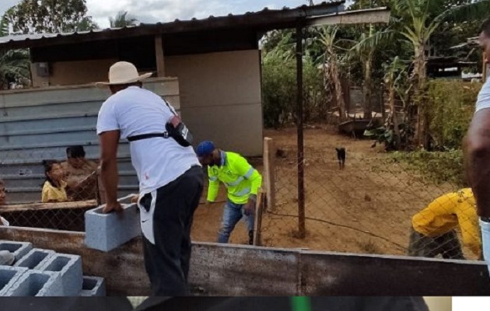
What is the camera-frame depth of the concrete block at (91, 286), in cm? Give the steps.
Edge pixels: (80, 293), (106, 293)
Physical size across the view ~ 8.4 cm
Size in pixels = 106 - 80 = 26 px
Focal length ~ 490 px
Distance = focal length * physical size / size in pixels = 490 * 8.4 / 26 = 158.3 cm
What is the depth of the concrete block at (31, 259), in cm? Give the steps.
Edge pixels: (13, 265), (55, 252)
Physical size across the view ~ 13.9 cm
Size in pixels = sqrt((55 - 13)**2 + (265 - 252)**2) = 44 px
Distance = focal length * physical size / size in pixels = 490 * 13.9 / 44 = 154.8 cm
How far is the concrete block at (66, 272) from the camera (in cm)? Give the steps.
Edge pixels: (39, 269), (82, 269)
Physical size across the view ~ 13.0 cm
Size in pixels = 82 - 39 = 43 px
Distance = focal length * physical size / size in pixels = 490 * 13.0 / 43 = 148.1 cm
